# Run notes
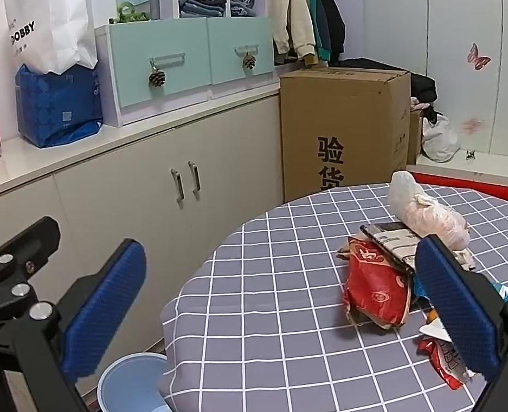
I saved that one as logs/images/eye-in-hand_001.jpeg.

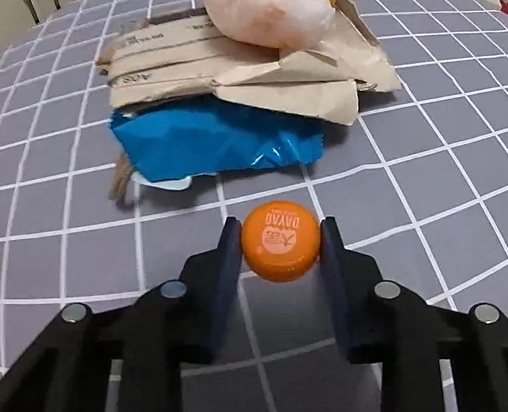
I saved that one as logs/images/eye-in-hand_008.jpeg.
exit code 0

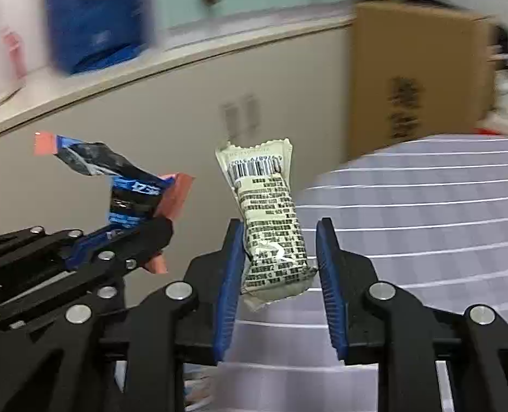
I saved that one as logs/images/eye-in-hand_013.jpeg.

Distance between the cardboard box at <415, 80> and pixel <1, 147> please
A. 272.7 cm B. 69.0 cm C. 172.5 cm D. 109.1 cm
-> D
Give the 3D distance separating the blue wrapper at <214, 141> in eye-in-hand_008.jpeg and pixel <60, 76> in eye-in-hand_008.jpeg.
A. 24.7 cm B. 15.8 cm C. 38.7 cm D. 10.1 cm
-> B
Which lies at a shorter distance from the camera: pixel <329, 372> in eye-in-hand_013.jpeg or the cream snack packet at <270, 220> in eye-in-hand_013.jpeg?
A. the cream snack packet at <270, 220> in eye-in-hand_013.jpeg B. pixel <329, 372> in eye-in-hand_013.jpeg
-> A
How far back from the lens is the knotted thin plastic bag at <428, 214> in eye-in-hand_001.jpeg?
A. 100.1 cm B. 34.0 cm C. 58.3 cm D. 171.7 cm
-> B
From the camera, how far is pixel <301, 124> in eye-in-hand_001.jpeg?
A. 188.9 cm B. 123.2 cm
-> B
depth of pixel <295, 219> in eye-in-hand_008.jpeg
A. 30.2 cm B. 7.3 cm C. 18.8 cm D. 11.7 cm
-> D
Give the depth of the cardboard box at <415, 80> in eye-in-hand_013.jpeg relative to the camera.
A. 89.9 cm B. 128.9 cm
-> A
